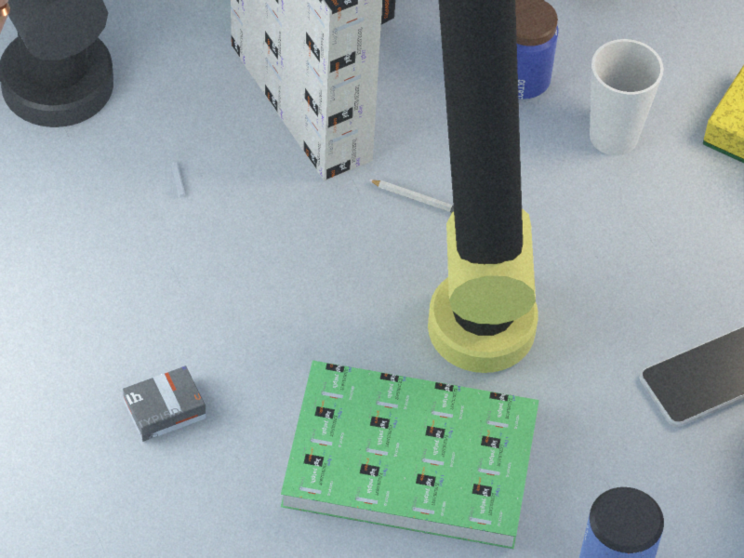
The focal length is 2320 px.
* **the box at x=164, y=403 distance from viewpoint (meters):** 2.20
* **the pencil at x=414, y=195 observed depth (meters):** 2.37
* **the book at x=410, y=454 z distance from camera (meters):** 2.18
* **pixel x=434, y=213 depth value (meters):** 2.37
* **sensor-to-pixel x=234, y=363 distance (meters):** 2.26
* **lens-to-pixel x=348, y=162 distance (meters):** 2.38
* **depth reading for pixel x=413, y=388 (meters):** 2.22
